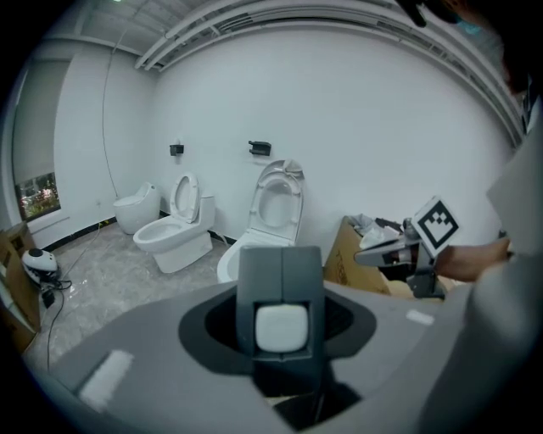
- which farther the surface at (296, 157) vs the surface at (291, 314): The surface at (296, 157).
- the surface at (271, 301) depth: 0.07 metres.
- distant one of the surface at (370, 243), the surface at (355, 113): The surface at (355, 113).
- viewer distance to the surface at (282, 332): 0.06 metres.
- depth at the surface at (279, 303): 0.07 metres.
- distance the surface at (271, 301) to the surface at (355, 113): 1.26 metres.
